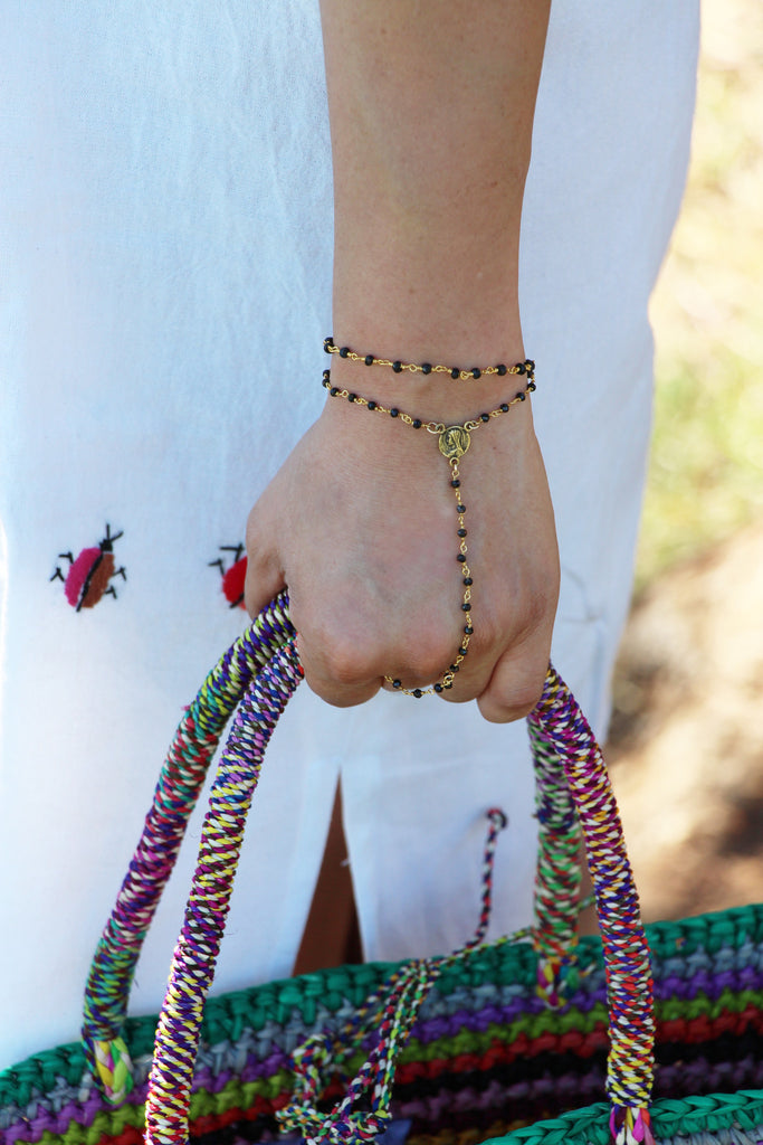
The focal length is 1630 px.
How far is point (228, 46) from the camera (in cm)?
50.3
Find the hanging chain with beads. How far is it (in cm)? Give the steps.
Position in the image: (454, 455)
Opposite edges: (429, 366), (449, 684)
Span in pixels = √((449 - 429)² + (684 - 366)²) = 319 px
Physical span ≈ 9.0 cm
Distance from the camera = focal length · physical span / span in pixels = 1630 · 9.0 / 319 = 46.0 cm
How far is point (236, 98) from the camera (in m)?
0.509
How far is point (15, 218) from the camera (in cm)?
49.7
